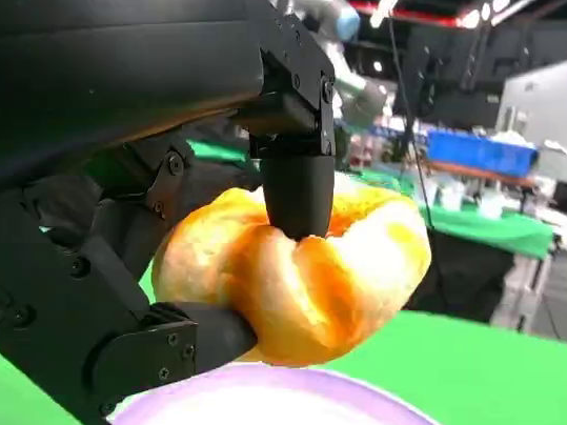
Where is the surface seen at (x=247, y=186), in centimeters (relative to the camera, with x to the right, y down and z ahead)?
(-7.7, -5.5, 88.4)

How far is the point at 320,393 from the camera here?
268 millimetres

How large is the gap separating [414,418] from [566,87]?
1.362 metres

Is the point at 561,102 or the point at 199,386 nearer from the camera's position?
the point at 199,386

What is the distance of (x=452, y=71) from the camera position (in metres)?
2.255

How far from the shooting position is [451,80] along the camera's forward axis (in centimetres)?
226.2

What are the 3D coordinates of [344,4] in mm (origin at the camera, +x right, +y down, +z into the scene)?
(251, -860, 1703)

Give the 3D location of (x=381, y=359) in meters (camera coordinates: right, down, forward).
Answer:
(0.083, 0.126, 0.356)

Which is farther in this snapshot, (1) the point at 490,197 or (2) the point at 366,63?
(2) the point at 366,63

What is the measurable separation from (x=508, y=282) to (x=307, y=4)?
139.6 cm

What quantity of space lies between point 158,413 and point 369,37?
5.782 meters

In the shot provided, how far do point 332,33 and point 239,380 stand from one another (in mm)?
1710

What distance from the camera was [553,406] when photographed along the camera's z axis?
0.332m

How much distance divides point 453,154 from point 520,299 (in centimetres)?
37.2

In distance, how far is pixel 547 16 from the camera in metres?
4.855

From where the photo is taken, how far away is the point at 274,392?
0.865 ft

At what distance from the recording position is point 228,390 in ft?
0.838

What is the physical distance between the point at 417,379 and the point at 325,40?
1663 mm

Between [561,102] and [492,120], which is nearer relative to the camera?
[561,102]

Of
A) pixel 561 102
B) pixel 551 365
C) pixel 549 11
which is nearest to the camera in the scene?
pixel 551 365

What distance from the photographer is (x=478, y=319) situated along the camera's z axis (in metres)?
0.922

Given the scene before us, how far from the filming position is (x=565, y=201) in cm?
467.3

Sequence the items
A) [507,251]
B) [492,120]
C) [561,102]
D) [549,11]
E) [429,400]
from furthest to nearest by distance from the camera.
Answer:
1. [549,11]
2. [492,120]
3. [561,102]
4. [507,251]
5. [429,400]
